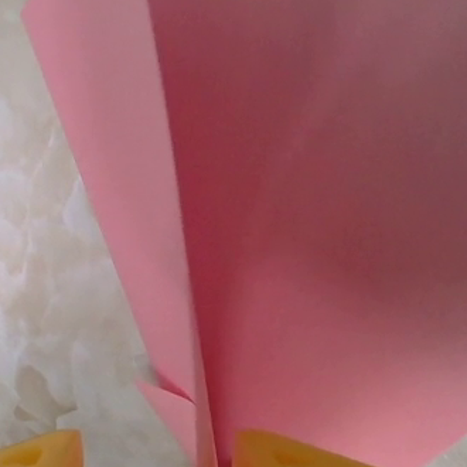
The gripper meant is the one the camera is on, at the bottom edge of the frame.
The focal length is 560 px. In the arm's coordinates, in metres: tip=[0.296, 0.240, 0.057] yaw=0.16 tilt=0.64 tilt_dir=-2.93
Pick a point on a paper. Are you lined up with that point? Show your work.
Paper: pixel (343, 246)
Spot straight below the gripper: (280, 325)
Gap right in the image ≈ 0.011 m
Gap up in the image ≈ 0.023 m
Image right, in the arm's axes = (cos(yaw), sin(yaw)) = (cos(0.16), sin(0.16)) = (0.987, 0.159)
Image up, in the arm's axes = (-sin(yaw), cos(yaw)) = (-0.159, 0.987)
Move = gap right * image right + gap up * image up = 0.011 * (0.987, 0.159) + 0.023 * (-0.159, 0.987) = (0.007, 0.024) m
Goal = tip + move = (0.296, 0.240) + (0.007, 0.024) = (0.303, 0.264) m
Distance to move = sqrt(0.007^2 + 0.024^2) = 0.025 m
Lined up (within 0.02 m)? 0.025 >= 0.02, so no
